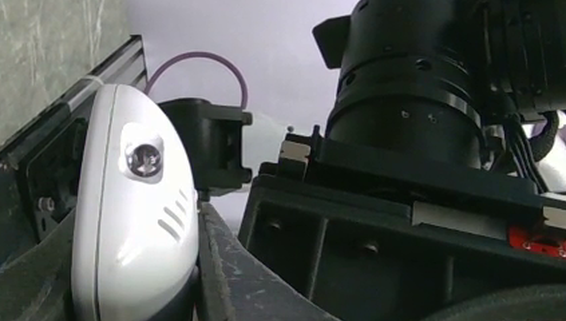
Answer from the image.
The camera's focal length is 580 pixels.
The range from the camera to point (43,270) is 0.091 meters.
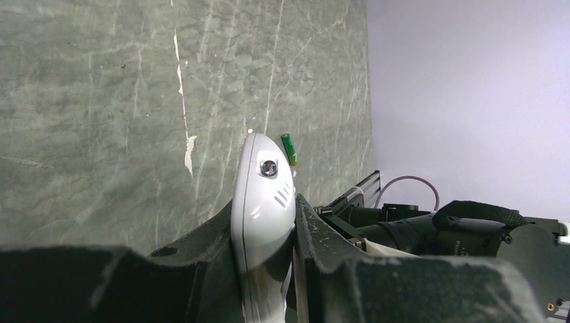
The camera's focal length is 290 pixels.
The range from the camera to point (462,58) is 0.645 meters.
